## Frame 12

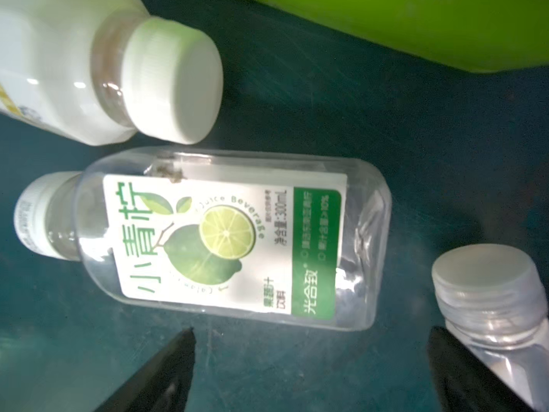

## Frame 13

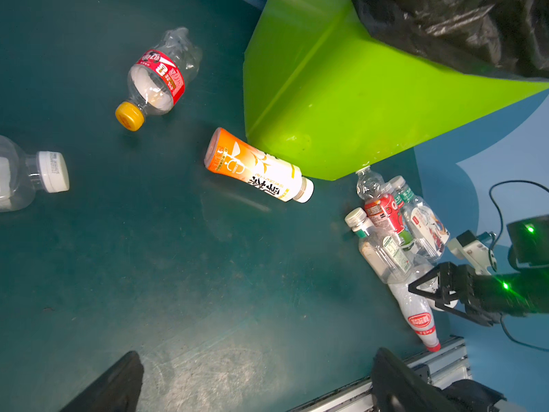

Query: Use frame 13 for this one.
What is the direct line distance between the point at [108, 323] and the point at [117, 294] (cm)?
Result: 3.0
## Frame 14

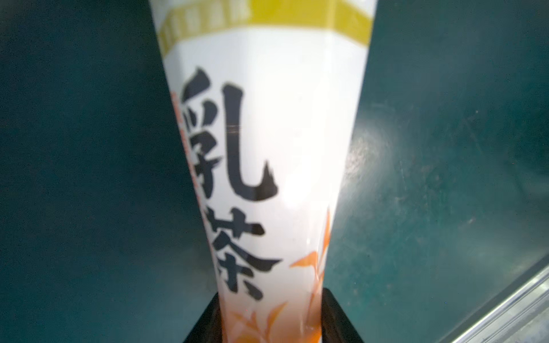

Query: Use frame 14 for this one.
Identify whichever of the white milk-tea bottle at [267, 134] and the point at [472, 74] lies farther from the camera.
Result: point at [472, 74]
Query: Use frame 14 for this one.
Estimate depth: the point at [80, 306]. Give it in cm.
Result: 10.7
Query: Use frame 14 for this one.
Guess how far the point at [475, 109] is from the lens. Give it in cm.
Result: 11.7
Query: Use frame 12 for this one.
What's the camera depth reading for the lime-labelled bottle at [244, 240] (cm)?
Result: 11.2
